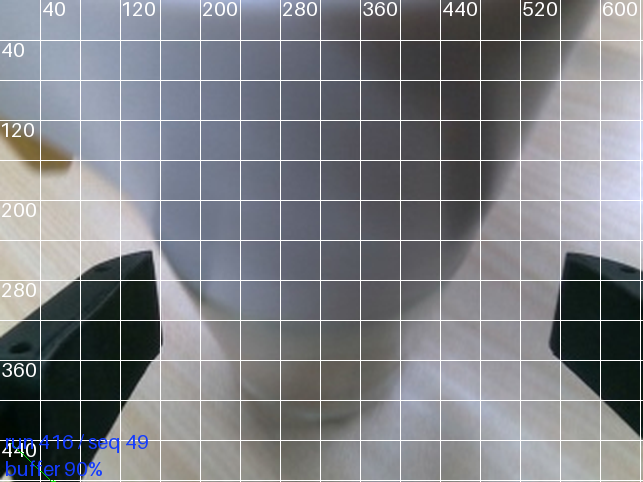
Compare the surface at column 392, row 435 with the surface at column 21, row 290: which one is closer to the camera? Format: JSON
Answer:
{"result": "surface at column 392, row 435"}
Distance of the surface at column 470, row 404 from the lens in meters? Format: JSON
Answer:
{"result_m": 0.156}
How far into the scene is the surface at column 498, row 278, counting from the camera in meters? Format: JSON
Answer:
{"result_m": 0.183}
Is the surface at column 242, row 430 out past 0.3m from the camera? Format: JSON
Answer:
{"result": false}
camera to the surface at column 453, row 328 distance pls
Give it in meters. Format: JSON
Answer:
{"result_m": 0.171}
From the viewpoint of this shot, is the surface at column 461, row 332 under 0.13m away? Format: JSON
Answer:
{"result": false}
